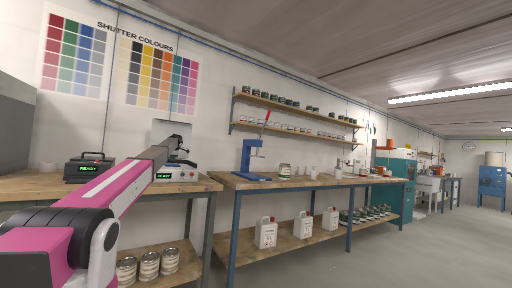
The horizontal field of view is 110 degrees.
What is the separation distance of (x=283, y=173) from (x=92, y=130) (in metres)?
1.600

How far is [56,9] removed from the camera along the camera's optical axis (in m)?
1.285

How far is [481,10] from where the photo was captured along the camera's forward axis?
52.78 inches

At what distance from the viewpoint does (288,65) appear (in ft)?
8.135

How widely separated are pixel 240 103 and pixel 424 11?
67.25 inches

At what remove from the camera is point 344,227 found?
237.8 centimetres

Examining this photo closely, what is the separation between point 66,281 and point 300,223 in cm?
186.8

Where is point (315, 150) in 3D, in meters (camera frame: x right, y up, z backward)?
(0.919, -0.100, -2.829)

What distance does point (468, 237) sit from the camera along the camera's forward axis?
3092 mm

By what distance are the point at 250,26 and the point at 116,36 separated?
44.86 inches

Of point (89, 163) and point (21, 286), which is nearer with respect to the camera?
point (21, 286)

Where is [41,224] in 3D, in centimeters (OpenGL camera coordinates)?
(-41.8, -15.7, -35.7)

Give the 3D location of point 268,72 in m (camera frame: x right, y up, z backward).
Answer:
(0.157, 0.898, -2.301)

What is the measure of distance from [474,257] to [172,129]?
4.005 m

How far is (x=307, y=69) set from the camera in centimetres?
255.8

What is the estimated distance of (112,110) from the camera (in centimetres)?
146.9

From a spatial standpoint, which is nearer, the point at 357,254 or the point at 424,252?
the point at 357,254

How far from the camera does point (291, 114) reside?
2.534 m

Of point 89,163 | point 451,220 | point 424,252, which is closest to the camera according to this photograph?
point 89,163

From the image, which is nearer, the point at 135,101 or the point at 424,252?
the point at 135,101

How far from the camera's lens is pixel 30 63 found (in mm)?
1227

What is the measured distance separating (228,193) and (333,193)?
77.35 inches

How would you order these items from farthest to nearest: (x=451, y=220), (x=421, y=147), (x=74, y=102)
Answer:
(x=421, y=147) > (x=451, y=220) > (x=74, y=102)
